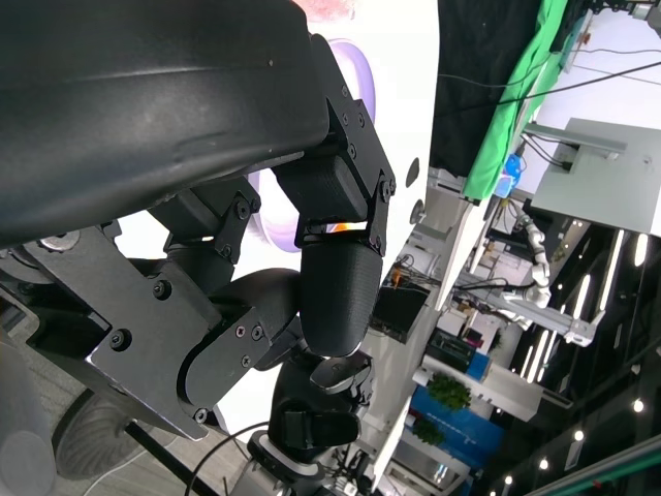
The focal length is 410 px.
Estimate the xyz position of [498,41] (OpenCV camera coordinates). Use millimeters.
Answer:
(328, -418, 822)

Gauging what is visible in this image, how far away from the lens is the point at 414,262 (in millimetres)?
2500

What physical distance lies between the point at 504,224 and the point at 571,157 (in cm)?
128.1

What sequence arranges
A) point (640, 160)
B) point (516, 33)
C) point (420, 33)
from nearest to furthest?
point (420, 33), point (516, 33), point (640, 160)

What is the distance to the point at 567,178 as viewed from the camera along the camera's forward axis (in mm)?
1393

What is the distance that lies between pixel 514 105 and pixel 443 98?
15.8 cm

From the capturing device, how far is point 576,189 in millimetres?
1359

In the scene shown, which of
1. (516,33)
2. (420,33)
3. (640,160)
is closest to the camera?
(420,33)

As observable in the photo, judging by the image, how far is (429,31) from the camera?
1.842 feet

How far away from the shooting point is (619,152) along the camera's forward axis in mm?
1398

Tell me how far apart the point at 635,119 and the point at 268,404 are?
7.133ft

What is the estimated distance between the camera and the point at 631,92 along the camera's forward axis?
184.4 cm

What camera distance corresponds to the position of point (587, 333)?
2220mm

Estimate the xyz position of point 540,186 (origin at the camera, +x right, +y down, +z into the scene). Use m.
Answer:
(0.703, -0.212, 1.400)

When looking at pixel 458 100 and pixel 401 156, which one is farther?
pixel 458 100

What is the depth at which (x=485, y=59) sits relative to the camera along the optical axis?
33.66 inches

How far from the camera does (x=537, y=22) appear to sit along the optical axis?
768mm

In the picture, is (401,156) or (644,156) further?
(644,156)

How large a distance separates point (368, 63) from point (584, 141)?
1.357m

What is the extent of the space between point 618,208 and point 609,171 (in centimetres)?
15.7

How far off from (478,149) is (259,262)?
0.792 meters

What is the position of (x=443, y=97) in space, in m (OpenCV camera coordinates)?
(0.252, -0.353, 0.956)

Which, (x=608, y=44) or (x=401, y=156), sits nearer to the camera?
(x=401, y=156)
